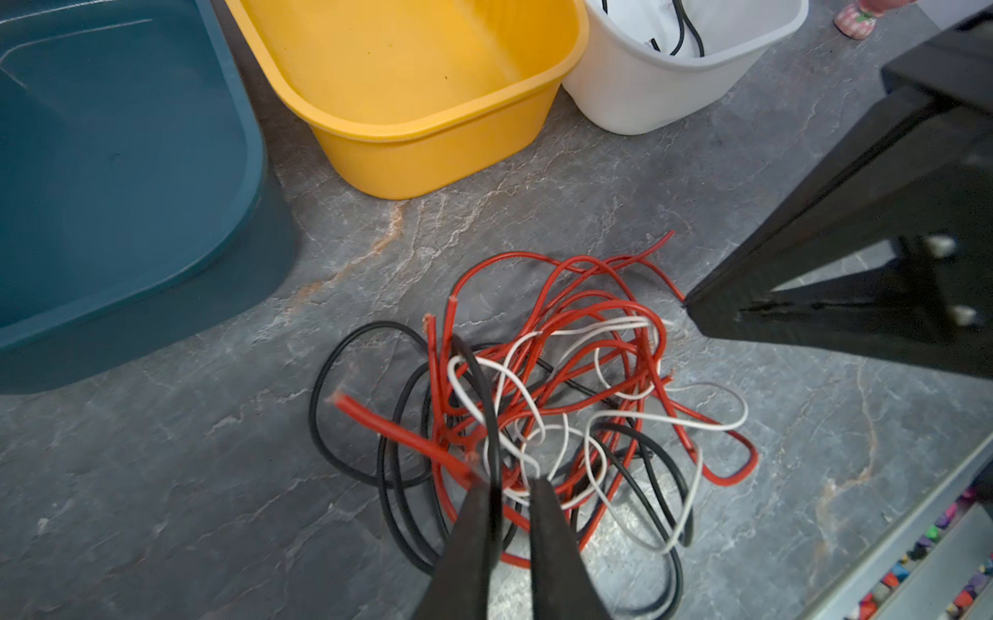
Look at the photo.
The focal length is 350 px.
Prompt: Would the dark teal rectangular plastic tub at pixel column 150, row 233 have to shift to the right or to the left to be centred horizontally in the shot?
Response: Right

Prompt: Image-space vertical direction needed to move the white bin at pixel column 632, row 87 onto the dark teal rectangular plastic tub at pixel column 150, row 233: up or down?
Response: Down

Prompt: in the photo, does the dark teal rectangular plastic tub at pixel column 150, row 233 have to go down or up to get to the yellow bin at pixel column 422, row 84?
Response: Up

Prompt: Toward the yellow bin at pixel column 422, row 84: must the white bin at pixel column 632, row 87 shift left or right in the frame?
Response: Left

